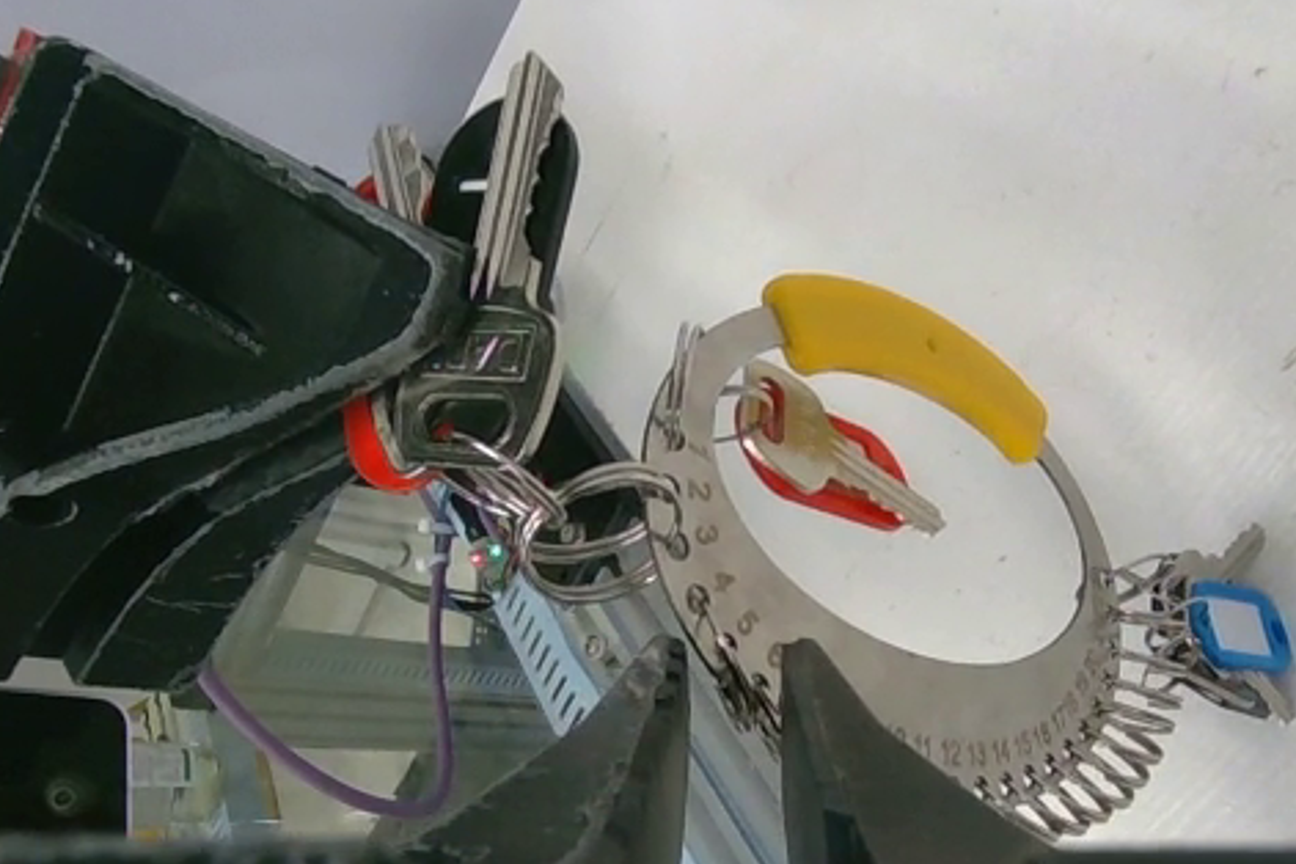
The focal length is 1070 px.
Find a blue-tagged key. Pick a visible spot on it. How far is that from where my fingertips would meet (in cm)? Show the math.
Where the fingertips would meet: at (733, 657), depth ≈ 14.9 cm
Blue-tagged key: at (1239, 625), depth ≈ 27.5 cm
Forward = object depth - fingertip depth = 27.5 - 14.9 = 12.6 cm
Right of the fingertips ≈ 12.9 cm
Down from the fingertips ≈ 0.7 cm
Straight-line distance = √(forward² + right² + down²) = √(12.6² + 12.9² + 0.7²) = 18.0 cm
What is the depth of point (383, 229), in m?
0.14
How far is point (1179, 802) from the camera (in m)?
0.30
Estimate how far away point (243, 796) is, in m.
0.80
